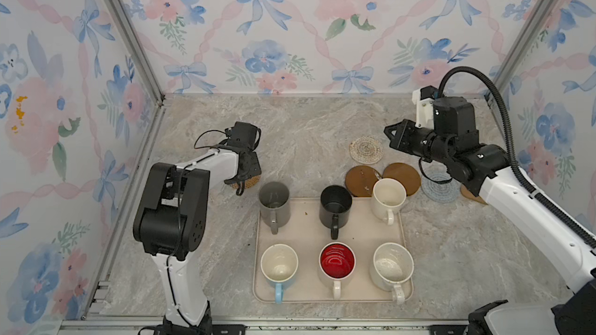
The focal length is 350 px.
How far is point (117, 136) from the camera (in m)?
1.025
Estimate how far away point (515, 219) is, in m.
0.515
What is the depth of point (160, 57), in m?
1.139
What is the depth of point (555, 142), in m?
0.959
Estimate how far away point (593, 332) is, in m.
0.416
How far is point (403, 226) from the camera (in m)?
0.919
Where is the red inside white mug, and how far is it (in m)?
(337, 260), 0.854 m
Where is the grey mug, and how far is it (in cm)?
(274, 196), 88.3 cm
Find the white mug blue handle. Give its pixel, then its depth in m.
(279, 263), 0.844 m
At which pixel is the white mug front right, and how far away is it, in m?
(392, 263), 0.853 m
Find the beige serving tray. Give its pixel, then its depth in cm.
(364, 232), 91.8 cm
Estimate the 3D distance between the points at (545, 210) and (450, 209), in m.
0.490
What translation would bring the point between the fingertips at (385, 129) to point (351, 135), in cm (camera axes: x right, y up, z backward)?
-3.7, -1.5, -32.3
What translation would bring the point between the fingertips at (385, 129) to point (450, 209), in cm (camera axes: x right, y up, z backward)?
21.2, -21.8, -15.1
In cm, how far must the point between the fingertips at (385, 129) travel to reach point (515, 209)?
34.4
